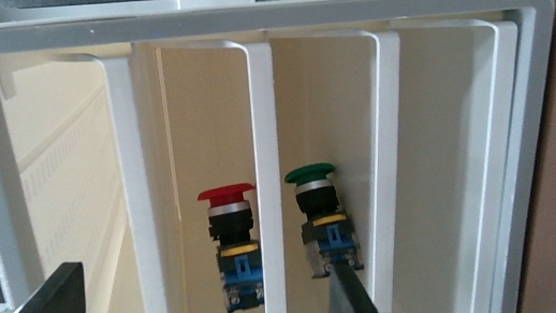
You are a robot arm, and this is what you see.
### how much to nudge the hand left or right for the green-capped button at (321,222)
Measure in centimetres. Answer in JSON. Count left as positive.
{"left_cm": -7.1}

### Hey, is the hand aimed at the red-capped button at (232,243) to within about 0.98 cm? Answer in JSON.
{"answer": false}

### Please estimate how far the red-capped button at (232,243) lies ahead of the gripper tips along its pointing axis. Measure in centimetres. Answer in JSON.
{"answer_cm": 10.7}

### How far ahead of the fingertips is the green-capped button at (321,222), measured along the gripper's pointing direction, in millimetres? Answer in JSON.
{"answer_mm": 122}

